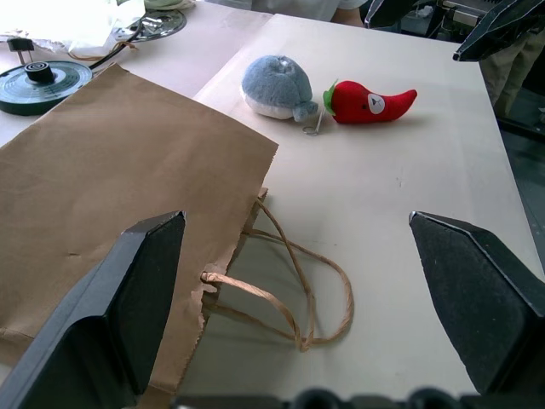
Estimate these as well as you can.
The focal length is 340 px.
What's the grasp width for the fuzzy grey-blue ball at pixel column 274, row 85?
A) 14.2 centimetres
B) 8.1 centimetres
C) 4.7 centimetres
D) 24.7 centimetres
B) 8.1 centimetres
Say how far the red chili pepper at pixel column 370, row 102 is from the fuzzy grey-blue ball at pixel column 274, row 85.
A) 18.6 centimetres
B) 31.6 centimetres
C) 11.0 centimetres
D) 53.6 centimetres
C) 11.0 centimetres
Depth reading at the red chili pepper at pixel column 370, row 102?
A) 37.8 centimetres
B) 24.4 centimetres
A) 37.8 centimetres
